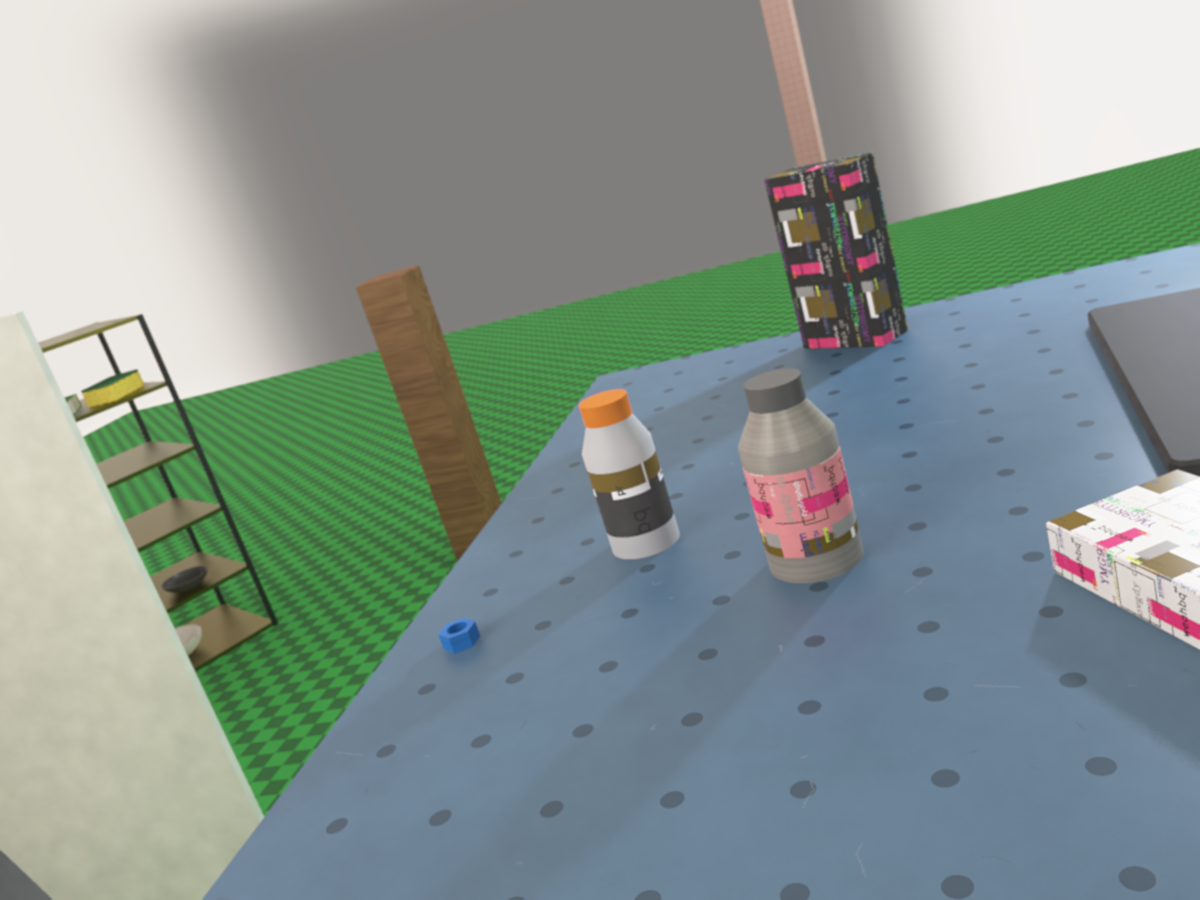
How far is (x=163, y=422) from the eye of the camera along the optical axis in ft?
18.210

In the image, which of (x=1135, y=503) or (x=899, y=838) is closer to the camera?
(x=899, y=838)

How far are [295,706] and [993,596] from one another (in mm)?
1734

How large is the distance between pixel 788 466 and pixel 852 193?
16.29 inches

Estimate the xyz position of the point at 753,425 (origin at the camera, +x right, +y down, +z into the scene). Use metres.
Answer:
(0.079, -0.013, 0.524)

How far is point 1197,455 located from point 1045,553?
3.99 inches

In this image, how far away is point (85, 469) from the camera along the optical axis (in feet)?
3.526

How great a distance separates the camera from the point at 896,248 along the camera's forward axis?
14.048ft

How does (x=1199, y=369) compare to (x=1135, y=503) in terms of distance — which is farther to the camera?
(x=1199, y=369)

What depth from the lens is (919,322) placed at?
922 mm

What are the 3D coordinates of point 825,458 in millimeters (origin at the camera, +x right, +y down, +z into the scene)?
(114, 4, 516)

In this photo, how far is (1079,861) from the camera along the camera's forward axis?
32.0 cm

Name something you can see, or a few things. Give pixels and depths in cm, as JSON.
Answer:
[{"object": "box", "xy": [838, 253], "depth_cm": 87.8}, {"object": "nut", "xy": [459, 635], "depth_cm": 57.4}]

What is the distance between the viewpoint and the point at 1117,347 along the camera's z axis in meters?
0.689

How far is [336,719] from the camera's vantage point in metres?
1.871

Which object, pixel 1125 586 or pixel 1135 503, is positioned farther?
pixel 1135 503

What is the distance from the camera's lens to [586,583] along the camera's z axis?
0.613 meters

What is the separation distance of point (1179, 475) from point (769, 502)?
0.190 metres
